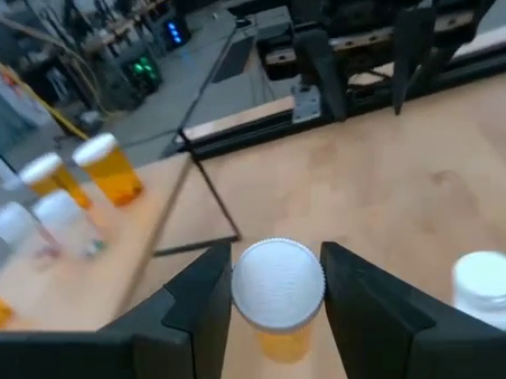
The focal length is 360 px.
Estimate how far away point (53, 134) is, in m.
4.799
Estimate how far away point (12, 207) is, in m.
0.336
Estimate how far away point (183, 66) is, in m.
5.135
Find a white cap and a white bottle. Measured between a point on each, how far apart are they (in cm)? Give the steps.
White cap: pixel (278, 273), depth ≈ 10.5 cm
White bottle: pixel (489, 276), depth ≈ 23.8 cm
Difference in the image plane ≈ 15.6 cm
Depth difference = 23.8 - 10.5 = 13.3 cm
Total distance = √(difference in the image plane² + depth difference²) = √(15.6² + 13.3²) = 20.5 cm
